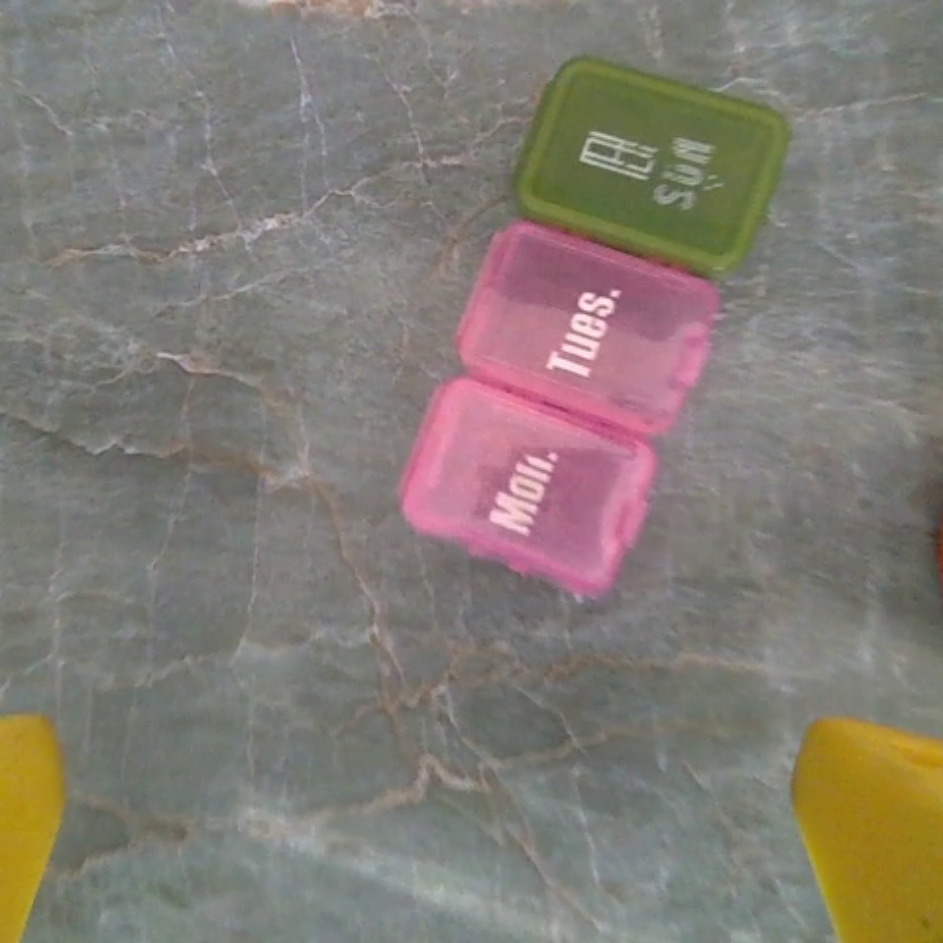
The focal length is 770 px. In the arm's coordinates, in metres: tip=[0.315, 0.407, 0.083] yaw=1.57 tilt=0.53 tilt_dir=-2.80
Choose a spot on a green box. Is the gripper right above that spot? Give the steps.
Green box: pixel (661, 167)
Spot straight below the gripper: (487, 655)
Error right in the image: about 0.032 m
Error up in the image: about 0.086 m
Image right, in the arm's axes = (cos(yaw), sin(yaw)) = (cos(1.57), sin(1.57)) = (0.001, 1.000)
Image up, in the arm's axes = (-sin(yaw), cos(yaw)) = (-1.000, 0.001)
Move = error right * image right + error up * image up = 0.032 * (0.001, 1.000) + 0.086 * (-1.000, 0.001) = (-0.086, 0.032) m
Goal = tip + move = (0.315, 0.407) + (-0.086, 0.032) = (0.229, 0.439) m
Length of the move = sqrt((-0.086)^2 + 0.032^2) = 0.092 m
Lined up (within 0.02 m)? 0.092 >= 0.02, so no
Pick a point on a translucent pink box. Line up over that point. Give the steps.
Translucent pink box: pixel (543, 492)
Spot straight below the gripper: (487, 655)
Error right in the image: about 0.013 m
Error up in the image: about 0.032 m
Image right, in the arm's axes = (cos(yaw), sin(yaw)) = (cos(1.57), sin(1.57)) = (0.001, 1.000)
Image up, in the arm's axes = (-sin(yaw), cos(yaw)) = (-1.000, 0.001)
Move = error right * image right + error up * image up = 0.013 * (0.001, 1.000) + 0.032 * (-1.000, 0.001) = (-0.032, 0.013) m
Goal = tip + move = (0.315, 0.407) + (-0.032, 0.013) = (0.283, 0.420) m
Length of the move = sqrt((-0.032)^2 + 0.013^2) = 0.035 m
Lined up before the move (within 0.02 m)? 0.035 >= 0.02, so no
